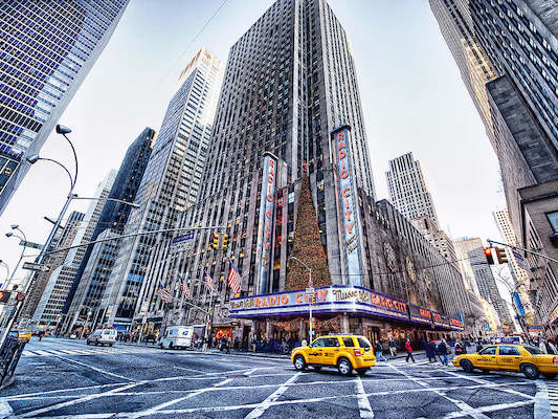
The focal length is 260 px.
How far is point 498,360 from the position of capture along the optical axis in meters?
13.2

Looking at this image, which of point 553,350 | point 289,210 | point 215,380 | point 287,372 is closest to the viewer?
point 215,380

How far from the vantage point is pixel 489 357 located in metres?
13.6

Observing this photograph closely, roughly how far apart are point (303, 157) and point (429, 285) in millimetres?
42440

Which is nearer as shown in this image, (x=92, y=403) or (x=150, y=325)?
(x=92, y=403)

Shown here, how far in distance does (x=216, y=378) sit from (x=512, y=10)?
166 ft

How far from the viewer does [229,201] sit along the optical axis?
2349 inches

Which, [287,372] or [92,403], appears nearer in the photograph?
[92,403]

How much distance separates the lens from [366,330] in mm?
31082

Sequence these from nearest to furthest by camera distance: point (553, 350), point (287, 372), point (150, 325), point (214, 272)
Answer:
point (287, 372), point (553, 350), point (214, 272), point (150, 325)

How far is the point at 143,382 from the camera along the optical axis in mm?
9909

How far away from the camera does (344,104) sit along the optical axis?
70981mm

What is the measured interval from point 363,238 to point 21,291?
36.2m

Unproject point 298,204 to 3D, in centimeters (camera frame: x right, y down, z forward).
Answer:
(322, -75, 4033)

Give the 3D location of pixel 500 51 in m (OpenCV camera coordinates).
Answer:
(38.93, -27.60, 43.01)

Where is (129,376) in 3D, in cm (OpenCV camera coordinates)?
(-635, 712, 1125)

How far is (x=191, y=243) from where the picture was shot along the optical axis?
61428mm

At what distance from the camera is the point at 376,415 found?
613cm

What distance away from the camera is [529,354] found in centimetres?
1247

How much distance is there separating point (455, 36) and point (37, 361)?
9734cm

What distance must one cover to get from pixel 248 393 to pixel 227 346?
25.2m

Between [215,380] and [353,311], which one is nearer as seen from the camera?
[215,380]

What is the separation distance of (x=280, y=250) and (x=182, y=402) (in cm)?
3472
